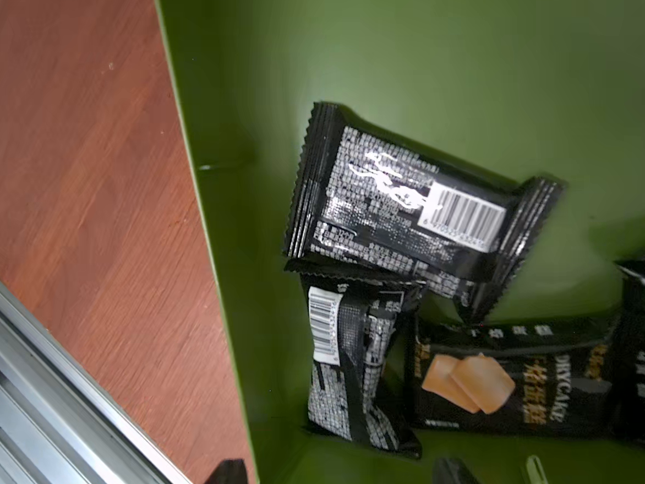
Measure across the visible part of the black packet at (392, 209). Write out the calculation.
Physical size ≈ 8.6 cm
Opposite edges: (297, 176), (525, 256)
Apparent size = √((525 − 297)² + (256 − 176)²) = 242 px
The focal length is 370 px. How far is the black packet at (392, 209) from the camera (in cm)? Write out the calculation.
Depth = focal length × physical size ÷ apparent size = 370 × 8.6 ÷ 242 = 13.1 cm
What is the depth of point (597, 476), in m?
0.124
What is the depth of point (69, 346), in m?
0.249
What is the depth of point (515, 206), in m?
0.126
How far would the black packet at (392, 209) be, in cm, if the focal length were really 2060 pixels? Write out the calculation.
Depth = focal length × physical size ÷ apparent size = 2060 × 8.6 ÷ 242 = 73.2 cm
